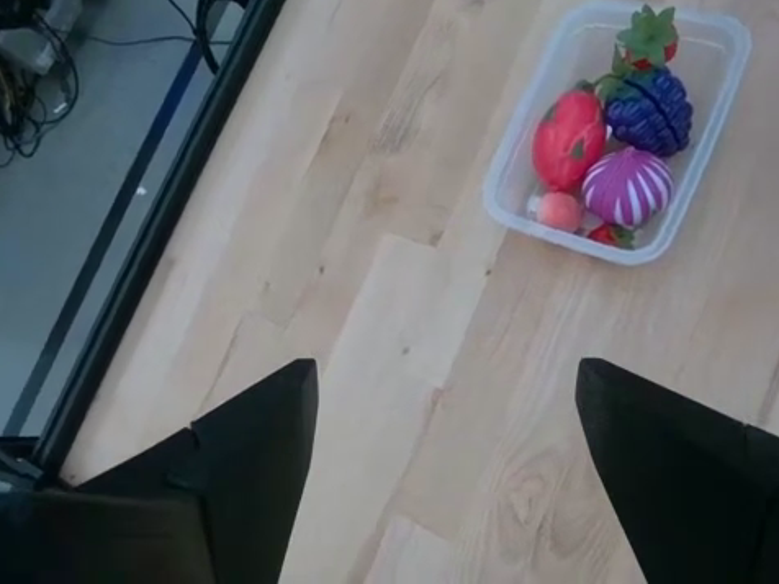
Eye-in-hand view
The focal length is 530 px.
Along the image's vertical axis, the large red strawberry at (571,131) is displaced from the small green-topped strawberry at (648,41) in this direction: down.
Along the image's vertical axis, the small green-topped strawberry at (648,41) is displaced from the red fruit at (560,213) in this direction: up.
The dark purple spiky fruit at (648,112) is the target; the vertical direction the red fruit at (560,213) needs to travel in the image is up.
